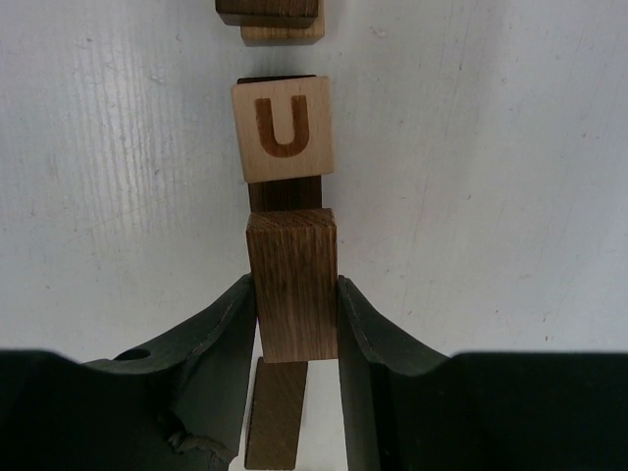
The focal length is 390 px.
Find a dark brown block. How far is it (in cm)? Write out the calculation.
Pixel: (280, 383)
Edges: (250, 412), (300, 418)
Span in pixels = √((300 - 250)² + (418 - 412)²) = 50 px
Physical span ≈ 2.9 cm
Depth = focal length × physical span / span in pixels = 390 × 2.9 / 50 = 22.6 cm
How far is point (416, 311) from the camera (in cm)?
22.4
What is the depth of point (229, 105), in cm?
16.9
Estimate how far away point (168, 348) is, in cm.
7.7
